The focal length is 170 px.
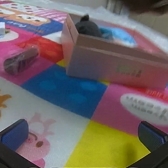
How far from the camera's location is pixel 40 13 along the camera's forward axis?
0.608 metres

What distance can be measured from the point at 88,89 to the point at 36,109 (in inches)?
3.57

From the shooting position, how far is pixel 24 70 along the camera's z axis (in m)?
0.234

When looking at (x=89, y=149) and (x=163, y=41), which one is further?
(x=163, y=41)

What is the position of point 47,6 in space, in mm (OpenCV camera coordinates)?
(-202, -427, 851)

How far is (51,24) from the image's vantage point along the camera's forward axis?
507mm

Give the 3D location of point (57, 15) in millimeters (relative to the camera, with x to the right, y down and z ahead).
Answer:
(-106, -276, 639)

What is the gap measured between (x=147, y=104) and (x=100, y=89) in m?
0.076

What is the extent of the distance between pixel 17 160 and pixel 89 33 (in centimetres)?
27.1

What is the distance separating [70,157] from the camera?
5.19 inches

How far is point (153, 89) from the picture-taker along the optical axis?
299mm

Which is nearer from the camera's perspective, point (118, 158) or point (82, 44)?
point (118, 158)

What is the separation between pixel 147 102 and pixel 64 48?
180 mm

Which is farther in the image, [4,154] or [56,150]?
[56,150]

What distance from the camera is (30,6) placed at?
70.7cm

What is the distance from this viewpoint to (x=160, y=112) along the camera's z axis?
0.755ft

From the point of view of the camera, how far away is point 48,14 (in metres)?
0.619
